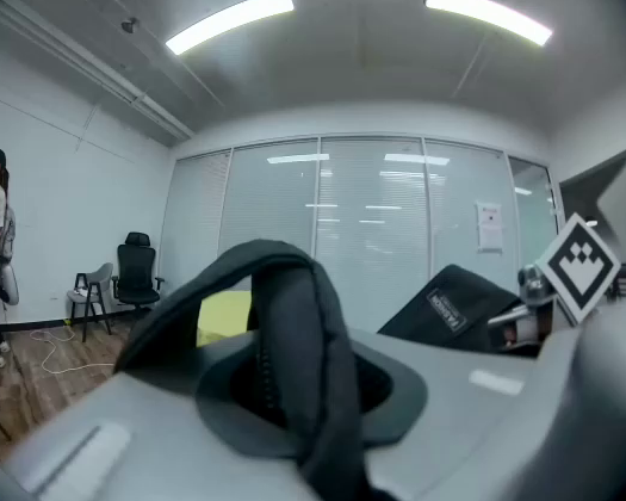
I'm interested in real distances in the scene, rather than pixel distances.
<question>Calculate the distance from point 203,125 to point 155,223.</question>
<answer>156.1 cm.</answer>
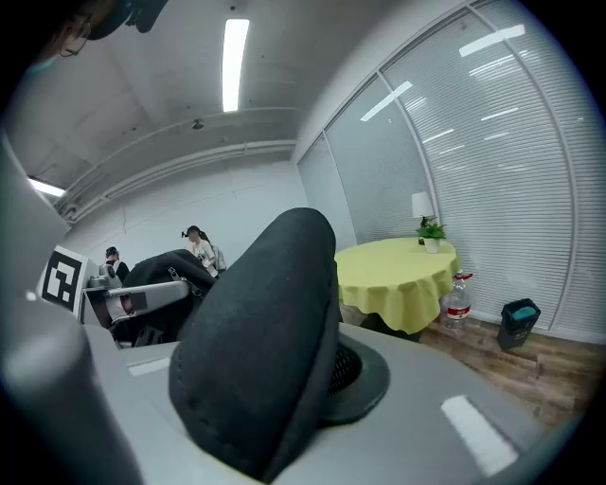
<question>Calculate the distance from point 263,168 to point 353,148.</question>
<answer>193.3 cm.</answer>
